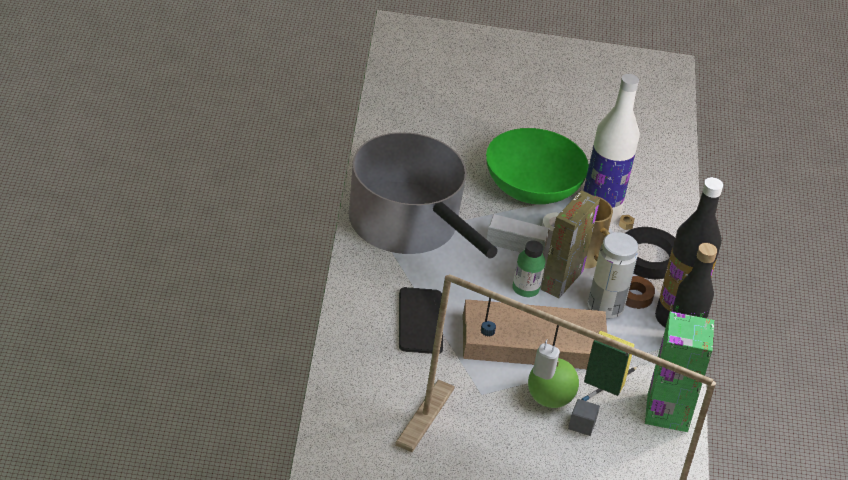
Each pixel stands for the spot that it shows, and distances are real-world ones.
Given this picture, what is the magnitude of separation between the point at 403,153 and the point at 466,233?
296 mm

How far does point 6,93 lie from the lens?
4.839m

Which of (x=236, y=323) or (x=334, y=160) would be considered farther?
(x=334, y=160)

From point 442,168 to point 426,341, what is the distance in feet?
1.294

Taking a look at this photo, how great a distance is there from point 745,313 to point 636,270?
3.951ft

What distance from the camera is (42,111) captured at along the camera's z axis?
4802 mm

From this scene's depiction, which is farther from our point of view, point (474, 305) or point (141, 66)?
point (141, 66)

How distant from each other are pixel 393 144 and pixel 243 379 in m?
0.935

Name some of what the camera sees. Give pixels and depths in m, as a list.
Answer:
- box [570, 244]: 3.255 m
- bottle [529, 270]: 3.291 m

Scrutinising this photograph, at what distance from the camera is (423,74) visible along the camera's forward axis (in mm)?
3781

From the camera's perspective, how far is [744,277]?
463.4 centimetres

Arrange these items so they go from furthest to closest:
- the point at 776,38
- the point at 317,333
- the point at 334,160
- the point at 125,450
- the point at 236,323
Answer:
the point at 776,38 > the point at 334,160 > the point at 236,323 > the point at 125,450 > the point at 317,333

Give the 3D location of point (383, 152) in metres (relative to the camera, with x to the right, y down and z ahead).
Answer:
(-0.073, -0.157, 3.462)

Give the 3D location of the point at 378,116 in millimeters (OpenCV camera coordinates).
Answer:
(-86, -234, 3665)

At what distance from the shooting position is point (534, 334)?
10.529 ft

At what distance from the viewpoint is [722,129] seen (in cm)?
506.7

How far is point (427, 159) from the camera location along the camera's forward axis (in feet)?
11.407

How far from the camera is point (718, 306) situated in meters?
4.545
